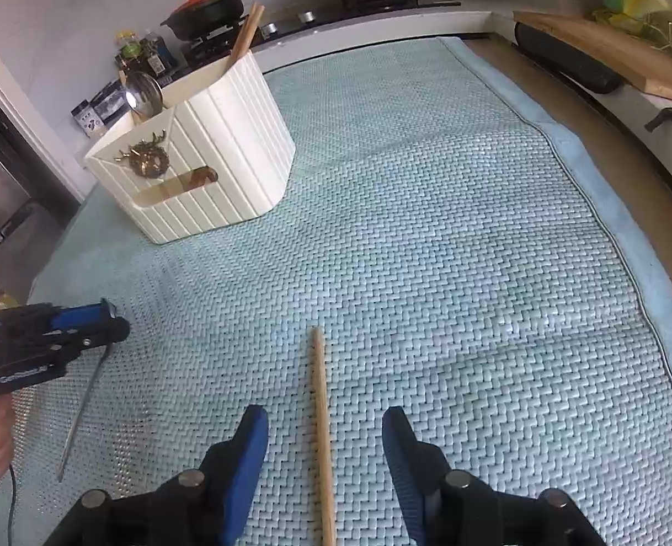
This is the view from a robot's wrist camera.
> From the camera, how far is the surface at [209, 326] (centimeters)? Roughly is fine. Tell me briefly.
Maybe 23 centimeters.
> Which is closer: the surface at [191, 342], the surface at [129, 515]? Answer in a sentence.
It looks like the surface at [129, 515] is nearer.
> Judging from the image, how far is the surface at [94, 266] from the surface at [129, 515] (centimeters)? Roughly is fine. Tell me briefly.
approx 40 centimeters
> So how far is the surface at [208, 330] from the surface at [414, 62] (centimeters)? Roughly is fine. Tell me briefly.
Estimated: 49 centimeters.
